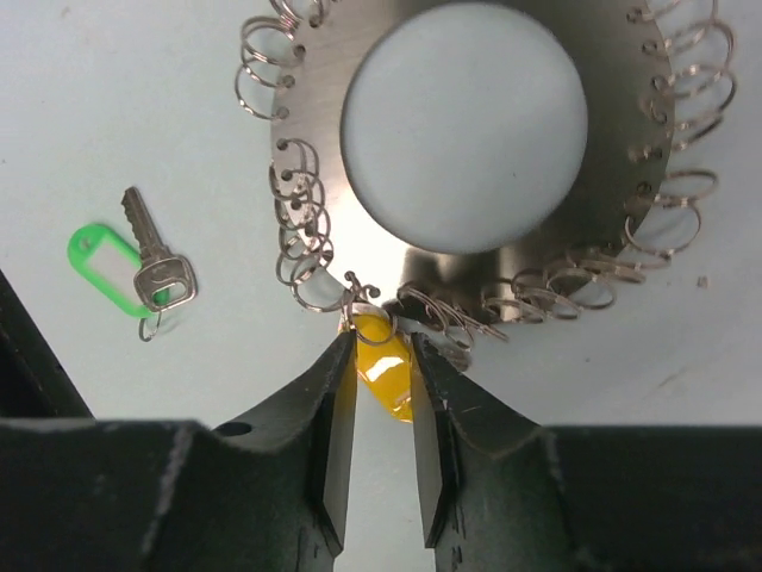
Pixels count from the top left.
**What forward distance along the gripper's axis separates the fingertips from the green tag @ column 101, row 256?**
approx. 5.5 centimetres

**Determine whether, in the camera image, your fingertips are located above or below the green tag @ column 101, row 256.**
below

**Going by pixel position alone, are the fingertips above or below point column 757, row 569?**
above

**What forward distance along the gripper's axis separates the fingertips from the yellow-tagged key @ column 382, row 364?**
approx. 0.9 centimetres

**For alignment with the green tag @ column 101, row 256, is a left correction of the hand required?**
yes

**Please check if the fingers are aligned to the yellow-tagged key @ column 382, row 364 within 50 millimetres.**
yes

